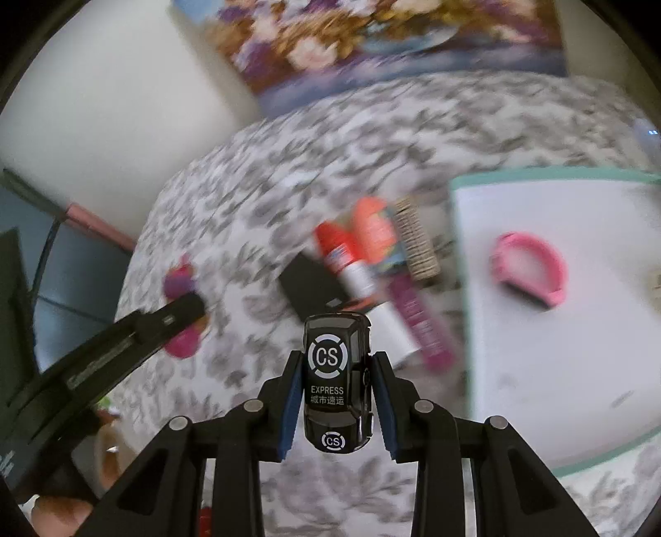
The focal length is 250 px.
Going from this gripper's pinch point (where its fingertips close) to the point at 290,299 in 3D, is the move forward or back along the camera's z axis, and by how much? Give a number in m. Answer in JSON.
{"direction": "forward", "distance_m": 0.063}

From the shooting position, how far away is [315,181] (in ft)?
0.962

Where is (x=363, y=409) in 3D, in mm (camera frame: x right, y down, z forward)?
(13, 53, 105)

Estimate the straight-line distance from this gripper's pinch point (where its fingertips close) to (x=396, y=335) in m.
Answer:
0.060

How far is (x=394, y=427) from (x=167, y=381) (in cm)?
38.3

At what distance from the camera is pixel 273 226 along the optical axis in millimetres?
302

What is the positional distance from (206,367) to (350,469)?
0.212 m

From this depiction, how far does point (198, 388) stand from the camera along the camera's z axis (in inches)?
10.89

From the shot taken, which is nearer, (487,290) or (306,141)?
(487,290)

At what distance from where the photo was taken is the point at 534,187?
0.527ft

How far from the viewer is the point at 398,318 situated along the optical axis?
0.646 feet

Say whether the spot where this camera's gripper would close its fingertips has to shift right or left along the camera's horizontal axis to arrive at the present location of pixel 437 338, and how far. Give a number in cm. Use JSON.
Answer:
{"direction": "right", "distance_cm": 7.4}

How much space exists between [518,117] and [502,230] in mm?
182

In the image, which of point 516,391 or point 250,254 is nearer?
point 516,391

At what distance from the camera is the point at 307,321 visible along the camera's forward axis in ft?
0.387

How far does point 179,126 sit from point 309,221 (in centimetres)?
59.5

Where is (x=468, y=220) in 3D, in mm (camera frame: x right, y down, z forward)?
(115, -60, 191)

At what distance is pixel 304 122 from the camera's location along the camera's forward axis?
0.363m

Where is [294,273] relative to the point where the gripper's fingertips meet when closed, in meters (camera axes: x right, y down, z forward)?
(-0.033, -0.050, 0.072)

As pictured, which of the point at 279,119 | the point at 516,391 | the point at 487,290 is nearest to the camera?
the point at 516,391

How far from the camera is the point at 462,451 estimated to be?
0.204 ft

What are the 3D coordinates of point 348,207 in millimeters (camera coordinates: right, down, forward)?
(15, -88, 257)

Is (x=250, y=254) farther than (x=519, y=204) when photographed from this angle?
Yes

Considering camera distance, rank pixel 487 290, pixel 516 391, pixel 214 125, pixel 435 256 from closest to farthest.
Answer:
pixel 516 391, pixel 487 290, pixel 435 256, pixel 214 125

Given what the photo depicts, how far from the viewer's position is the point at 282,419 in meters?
0.074

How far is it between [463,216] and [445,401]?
0.152 metres

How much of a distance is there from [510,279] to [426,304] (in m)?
0.070
